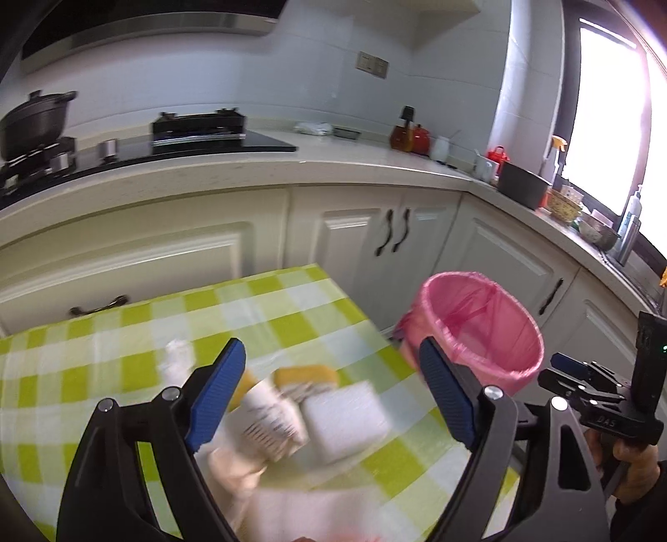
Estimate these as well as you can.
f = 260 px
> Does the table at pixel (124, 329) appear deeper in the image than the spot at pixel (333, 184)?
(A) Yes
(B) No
B
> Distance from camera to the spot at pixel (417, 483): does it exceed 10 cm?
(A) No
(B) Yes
B
